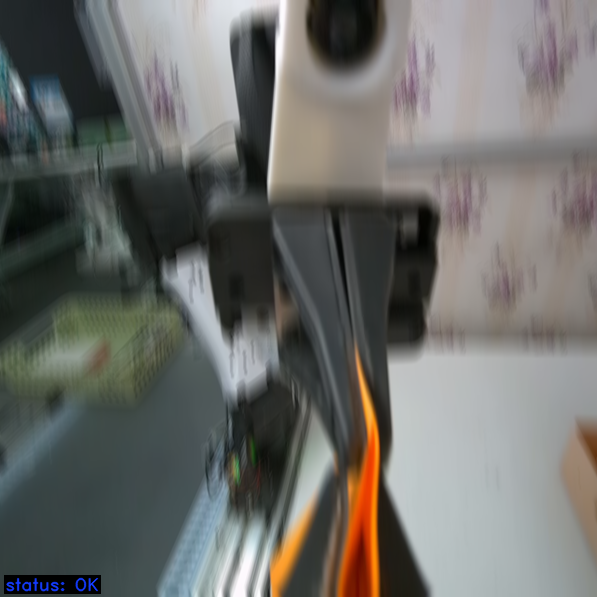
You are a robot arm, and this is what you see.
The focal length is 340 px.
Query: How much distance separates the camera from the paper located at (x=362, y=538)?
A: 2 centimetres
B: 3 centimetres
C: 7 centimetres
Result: C
